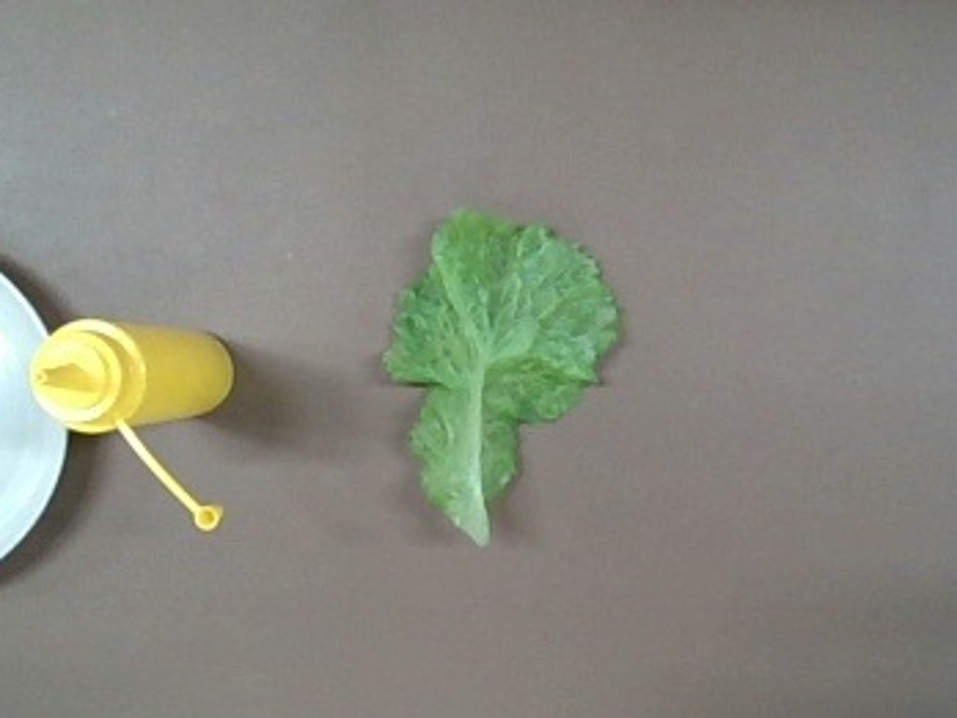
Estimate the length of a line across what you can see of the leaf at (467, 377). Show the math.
Physical size: about 13.9 cm
Edges: (415, 452), (563, 240)
Size in pixels = sqrt((563 - 415)^2 + (452 - 240)^2) = 259 px
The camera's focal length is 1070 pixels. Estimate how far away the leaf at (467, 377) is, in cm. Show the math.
Distance = focal length * physical size / size in pixels = 1070 * 13.9 / 259 = 57.4 cm
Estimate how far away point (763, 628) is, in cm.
59.4
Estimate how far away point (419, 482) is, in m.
0.590
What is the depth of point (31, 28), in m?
0.575
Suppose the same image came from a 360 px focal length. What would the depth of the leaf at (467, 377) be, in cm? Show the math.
Distance = focal length * physical size / size in pixels = 360 * 13.9 / 259 = 19.3 cm
